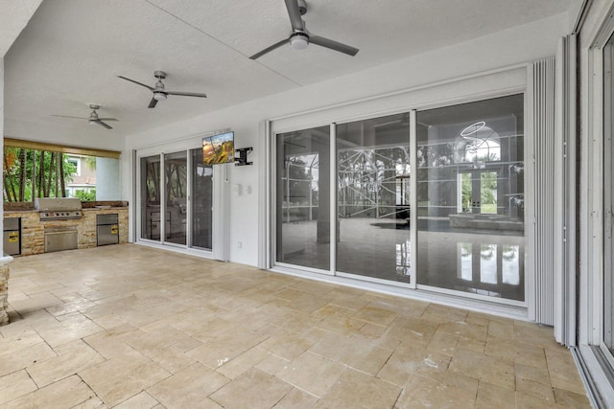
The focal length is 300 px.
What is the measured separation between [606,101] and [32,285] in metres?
6.59

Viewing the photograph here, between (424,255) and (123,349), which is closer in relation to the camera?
(123,349)

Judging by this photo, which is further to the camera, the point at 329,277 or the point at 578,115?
the point at 329,277

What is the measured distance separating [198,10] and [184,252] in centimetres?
508

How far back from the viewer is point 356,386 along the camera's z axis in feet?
6.46

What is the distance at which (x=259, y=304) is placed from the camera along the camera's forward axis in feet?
11.4

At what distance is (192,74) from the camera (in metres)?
4.13

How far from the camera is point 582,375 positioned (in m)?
2.04

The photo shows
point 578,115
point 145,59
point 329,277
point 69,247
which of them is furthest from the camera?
point 69,247

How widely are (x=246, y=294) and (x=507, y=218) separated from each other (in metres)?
3.18

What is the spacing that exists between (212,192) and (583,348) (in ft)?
19.1

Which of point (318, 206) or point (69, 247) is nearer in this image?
point (318, 206)

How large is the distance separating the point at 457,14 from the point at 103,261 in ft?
21.9

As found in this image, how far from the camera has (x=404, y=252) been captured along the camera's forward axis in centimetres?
385

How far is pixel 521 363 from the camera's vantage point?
7.33 feet

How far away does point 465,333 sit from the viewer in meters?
2.72

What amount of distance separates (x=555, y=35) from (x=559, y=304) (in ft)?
8.21

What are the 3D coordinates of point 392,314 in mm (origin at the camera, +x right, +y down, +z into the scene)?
(915, 1176, 3164)

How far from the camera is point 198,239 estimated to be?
6492 millimetres

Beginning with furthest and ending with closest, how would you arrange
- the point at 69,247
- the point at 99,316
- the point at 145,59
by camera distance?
the point at 69,247 → the point at 145,59 → the point at 99,316

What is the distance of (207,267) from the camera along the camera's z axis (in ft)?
17.2

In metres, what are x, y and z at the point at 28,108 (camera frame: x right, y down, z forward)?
(-5.28, -1.82, 5.62)

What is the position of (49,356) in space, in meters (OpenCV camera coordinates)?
(-2.00, 1.18, 2.30)
